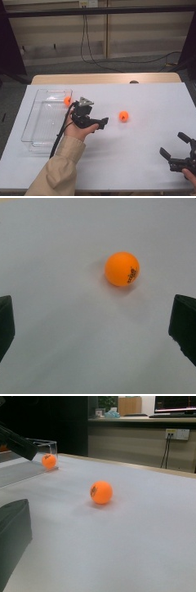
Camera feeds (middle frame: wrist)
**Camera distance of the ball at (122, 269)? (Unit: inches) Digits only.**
7.8

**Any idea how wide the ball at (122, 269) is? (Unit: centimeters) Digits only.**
3.8

